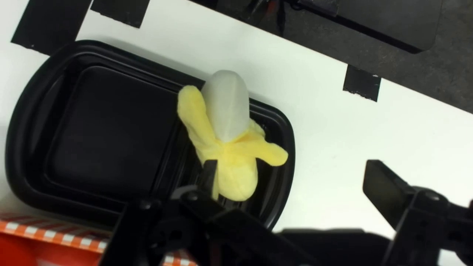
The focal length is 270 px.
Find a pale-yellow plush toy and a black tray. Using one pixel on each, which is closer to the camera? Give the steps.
Pale-yellow plush toy: at (235, 153), depth ≈ 22.5 cm
Black tray: at (101, 152), depth ≈ 26.2 cm
Compare the depths: 22.5 < 26.2
Closer to the camera: pale-yellow plush toy
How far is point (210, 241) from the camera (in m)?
0.096
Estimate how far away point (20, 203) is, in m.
0.245
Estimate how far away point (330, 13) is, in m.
0.307
